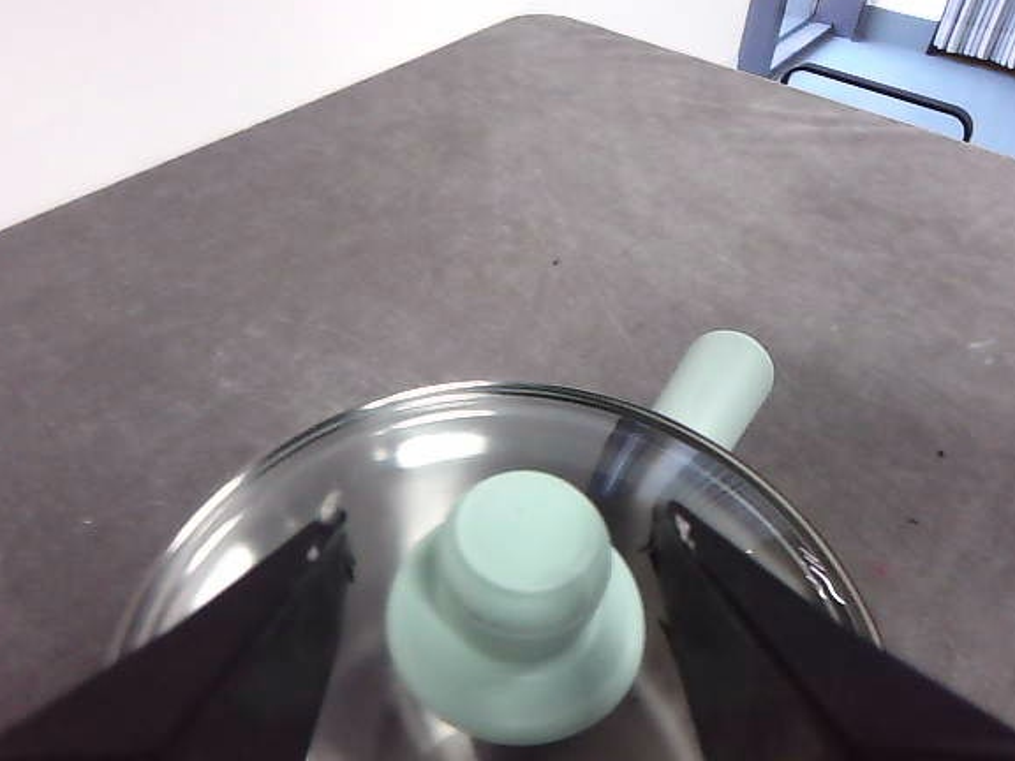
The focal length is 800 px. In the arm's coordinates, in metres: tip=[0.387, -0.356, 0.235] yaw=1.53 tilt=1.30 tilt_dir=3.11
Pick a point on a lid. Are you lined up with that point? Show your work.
Lid: at (399, 457)
Spot straight below the gripper: (512, 603)
Offset right in the image ≈ -0.031 m
Offset up in the image ≈ 0.075 m
Image right, in the arm's axes = (cos(yaw), sin(yaw)) = (cos(1.53), sin(1.53)) = (0.041, 0.999)
Image up, in the arm's axes = (-sin(yaw), cos(yaw)) = (-0.999, 0.041)
Move = offset right · image right + offset up · image up = -0.031 · (0.041, 0.999) + 0.075 · (-0.999, 0.041) = (-0.076, -0.028) m
New position = tip + move = (0.387, -0.356) + (-0.076, -0.028) = (0.311, -0.384) m
Distance to move = √((-0.076)² + (-0.028)²) = 0.081 m
Lined up (within 0.02 m)? 0.081 ≥ 0.02, so no
